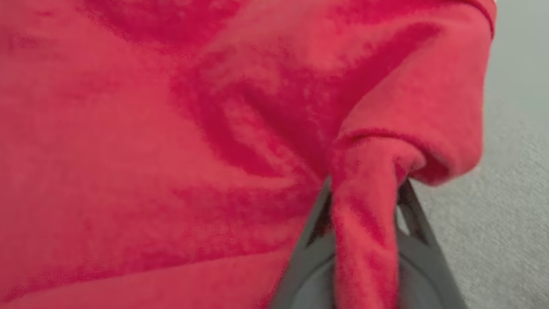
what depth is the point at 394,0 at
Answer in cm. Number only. 11.0
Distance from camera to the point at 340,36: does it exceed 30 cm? no
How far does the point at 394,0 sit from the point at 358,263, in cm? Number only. 7.2
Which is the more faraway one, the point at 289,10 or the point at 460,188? point at 460,188
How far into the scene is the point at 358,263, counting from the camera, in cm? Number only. 7.1
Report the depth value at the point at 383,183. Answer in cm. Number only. 7.9
